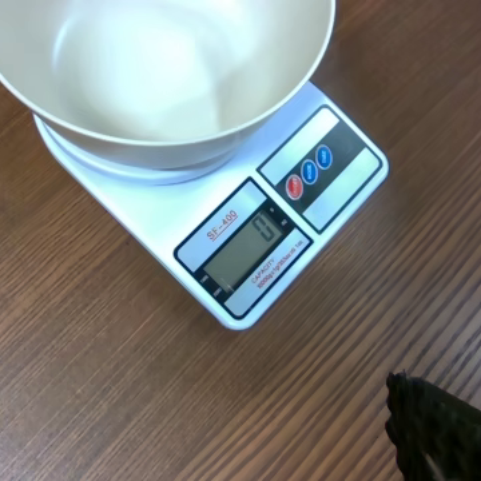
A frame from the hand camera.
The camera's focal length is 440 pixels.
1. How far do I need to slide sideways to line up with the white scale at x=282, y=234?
2.1 in right
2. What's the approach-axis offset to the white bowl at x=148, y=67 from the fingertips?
Approximately 8.0 in
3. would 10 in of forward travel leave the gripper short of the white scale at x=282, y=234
Nope
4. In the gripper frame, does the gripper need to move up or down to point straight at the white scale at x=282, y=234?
Down
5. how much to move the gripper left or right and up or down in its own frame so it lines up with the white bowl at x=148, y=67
1.1 in left; 2.1 in up
